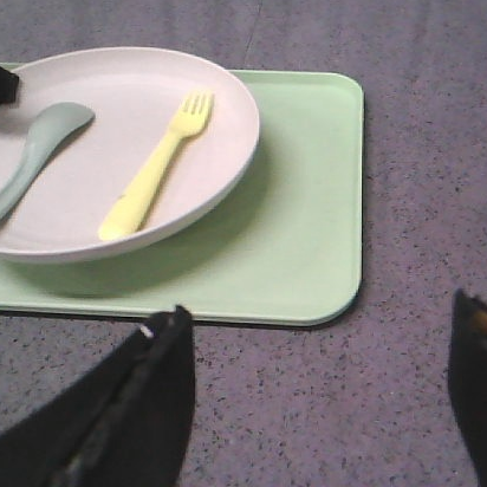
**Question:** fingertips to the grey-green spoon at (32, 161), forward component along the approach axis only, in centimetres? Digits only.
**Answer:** 31.7

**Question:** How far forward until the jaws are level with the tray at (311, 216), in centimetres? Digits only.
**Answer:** 27.3

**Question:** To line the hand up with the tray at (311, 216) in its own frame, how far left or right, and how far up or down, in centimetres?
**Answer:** 0.2 left, 8.8 down

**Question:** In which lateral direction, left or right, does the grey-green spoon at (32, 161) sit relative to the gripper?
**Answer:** left

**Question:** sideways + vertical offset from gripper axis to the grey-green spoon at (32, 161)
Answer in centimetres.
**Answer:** 21.0 left, 6.2 down

